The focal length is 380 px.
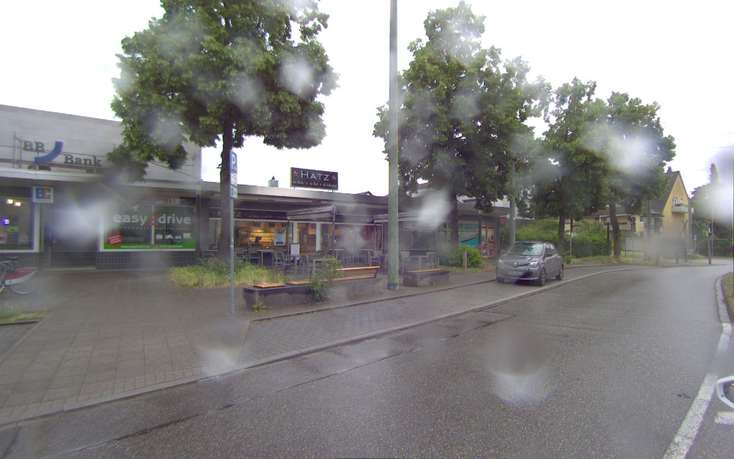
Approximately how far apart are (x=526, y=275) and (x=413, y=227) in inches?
666

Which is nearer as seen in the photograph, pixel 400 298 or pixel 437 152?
pixel 400 298

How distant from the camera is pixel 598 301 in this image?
31.0 feet

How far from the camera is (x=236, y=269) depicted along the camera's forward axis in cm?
1341

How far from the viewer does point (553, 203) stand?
2403 cm

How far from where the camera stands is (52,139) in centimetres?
1503

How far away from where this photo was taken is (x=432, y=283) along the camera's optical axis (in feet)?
40.8

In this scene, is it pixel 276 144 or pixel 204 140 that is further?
pixel 276 144

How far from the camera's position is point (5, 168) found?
45.2ft

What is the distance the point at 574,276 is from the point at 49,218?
75.6 ft

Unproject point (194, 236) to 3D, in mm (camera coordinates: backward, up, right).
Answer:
(-15447, -191, -7180)

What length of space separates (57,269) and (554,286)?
18.5 meters

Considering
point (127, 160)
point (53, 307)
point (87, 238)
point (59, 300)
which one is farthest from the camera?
point (87, 238)

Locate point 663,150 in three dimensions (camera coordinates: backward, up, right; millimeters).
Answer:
(-26476, 5549, 20673)

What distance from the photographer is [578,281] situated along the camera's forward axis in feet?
45.1

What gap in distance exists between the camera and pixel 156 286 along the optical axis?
10799mm

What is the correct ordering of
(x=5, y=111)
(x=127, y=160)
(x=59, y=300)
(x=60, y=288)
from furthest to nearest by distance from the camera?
(x=5, y=111)
(x=127, y=160)
(x=60, y=288)
(x=59, y=300)

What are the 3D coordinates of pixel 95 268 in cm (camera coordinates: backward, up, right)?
(-1521, -142, -1108)

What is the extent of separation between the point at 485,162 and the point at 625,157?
48.8 ft

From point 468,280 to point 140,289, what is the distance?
10226 millimetres

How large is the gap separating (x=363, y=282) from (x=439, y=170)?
10937 mm

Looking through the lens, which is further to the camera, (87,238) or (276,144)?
(87,238)

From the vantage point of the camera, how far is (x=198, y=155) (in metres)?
18.2
